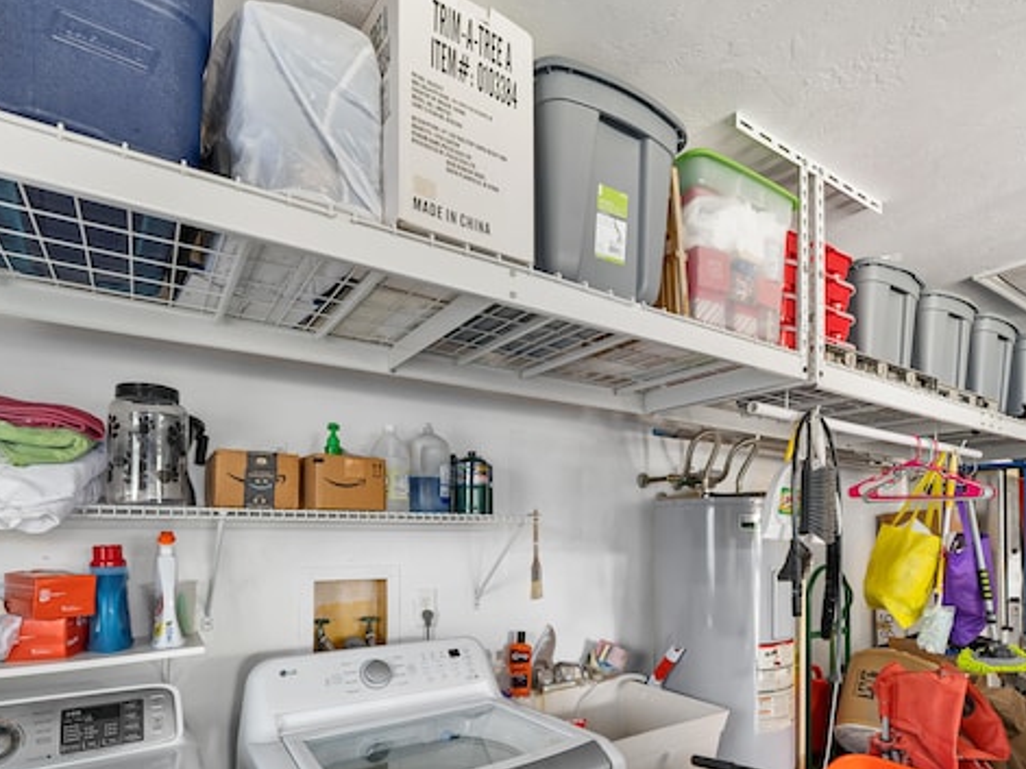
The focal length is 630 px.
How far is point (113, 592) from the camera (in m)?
1.31
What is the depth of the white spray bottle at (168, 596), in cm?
133.6
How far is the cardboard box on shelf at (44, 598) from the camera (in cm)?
122.6
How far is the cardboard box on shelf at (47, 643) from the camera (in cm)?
119.6
